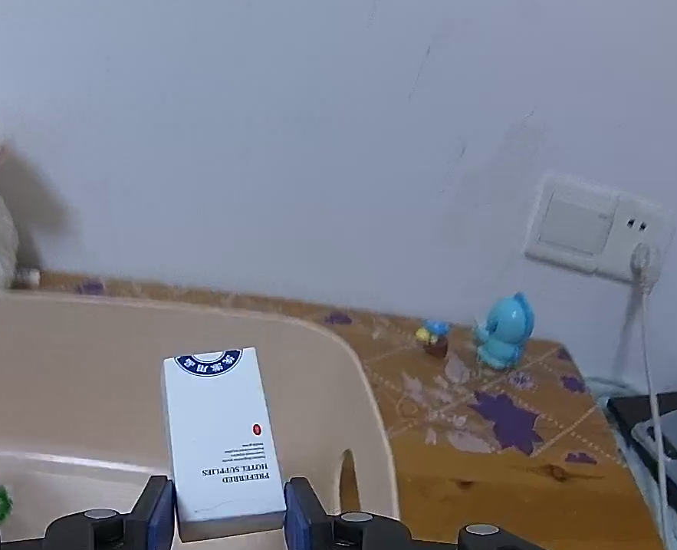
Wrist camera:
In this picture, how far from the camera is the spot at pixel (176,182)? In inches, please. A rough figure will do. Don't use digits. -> Twenty-one inches
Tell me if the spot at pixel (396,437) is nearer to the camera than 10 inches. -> No
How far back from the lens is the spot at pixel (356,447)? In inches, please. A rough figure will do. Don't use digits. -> Ten inches
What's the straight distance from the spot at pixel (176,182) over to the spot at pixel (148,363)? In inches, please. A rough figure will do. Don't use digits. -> Eleven inches
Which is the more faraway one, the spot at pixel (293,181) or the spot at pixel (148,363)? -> The spot at pixel (293,181)
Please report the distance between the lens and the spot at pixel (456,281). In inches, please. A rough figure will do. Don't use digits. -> Twenty-three inches
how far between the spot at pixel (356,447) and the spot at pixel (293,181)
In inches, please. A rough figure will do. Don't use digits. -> Thirteen inches
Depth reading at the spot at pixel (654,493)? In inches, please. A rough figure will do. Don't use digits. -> Nineteen inches
